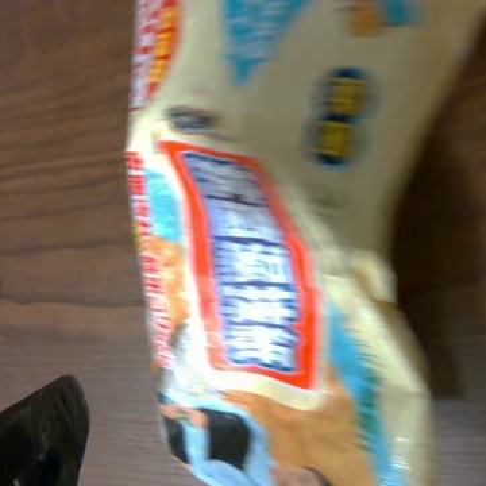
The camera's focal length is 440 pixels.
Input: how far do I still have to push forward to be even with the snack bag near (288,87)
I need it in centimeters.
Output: Around 3.6 centimetres.
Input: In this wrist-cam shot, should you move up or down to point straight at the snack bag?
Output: Up.
